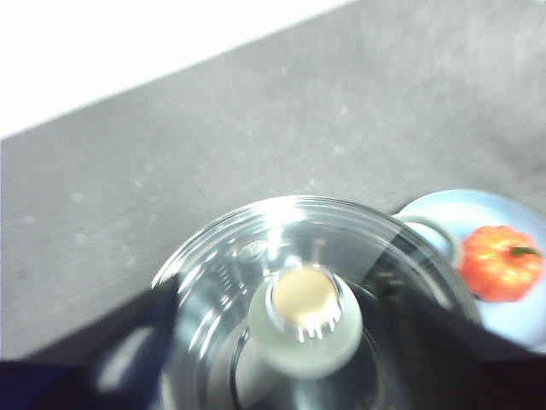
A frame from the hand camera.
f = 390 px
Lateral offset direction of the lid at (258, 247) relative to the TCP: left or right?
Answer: left
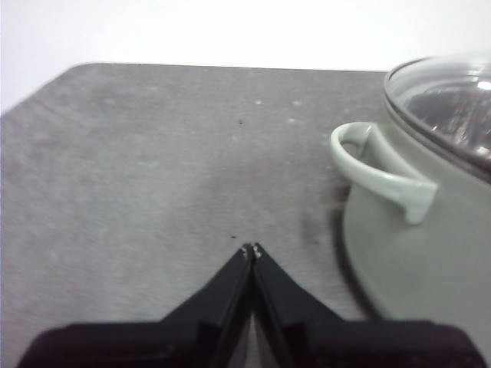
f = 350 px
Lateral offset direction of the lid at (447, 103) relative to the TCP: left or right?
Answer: right
